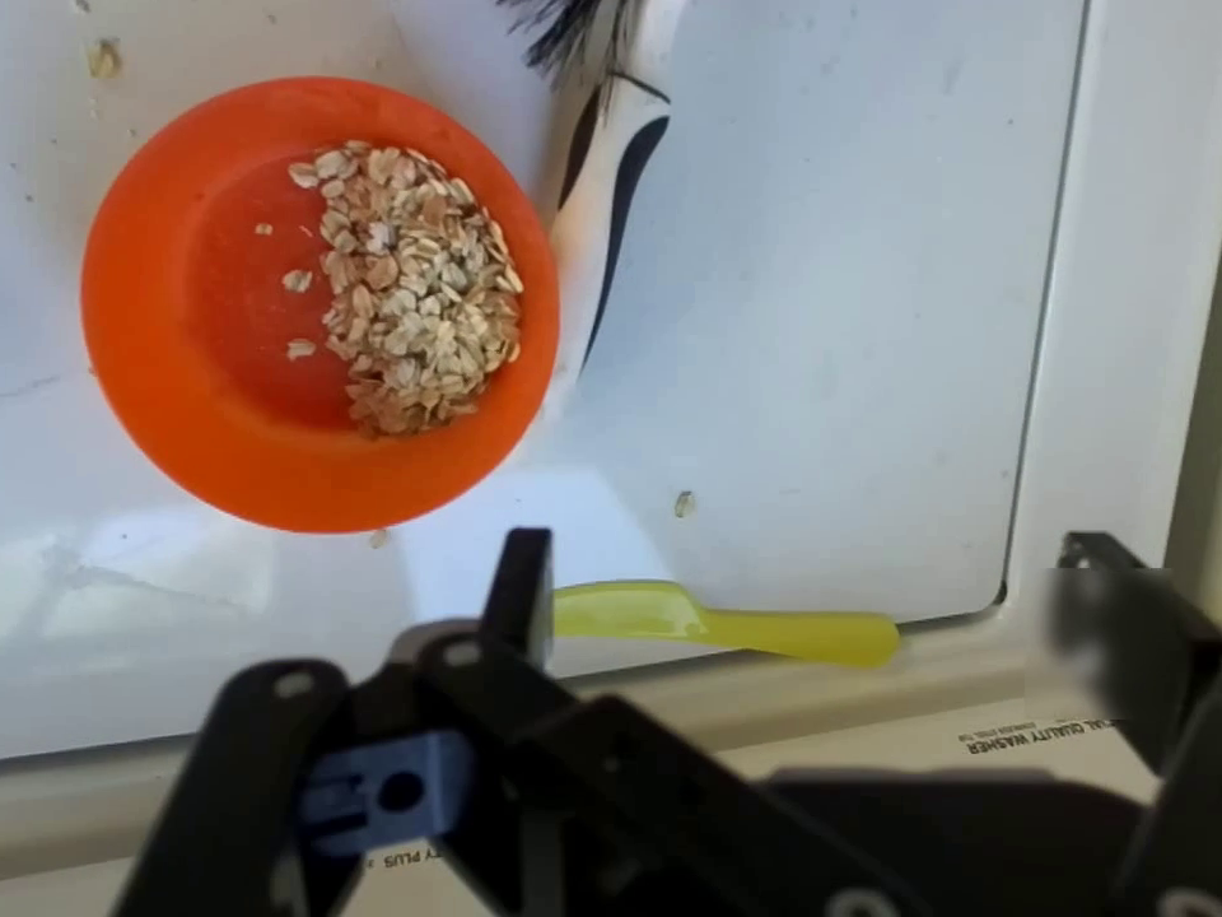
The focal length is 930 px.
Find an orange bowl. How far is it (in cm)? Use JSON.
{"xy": [234, 412], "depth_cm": 28.2}
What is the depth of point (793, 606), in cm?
38.3
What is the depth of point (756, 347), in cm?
34.1
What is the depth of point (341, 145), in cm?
26.9
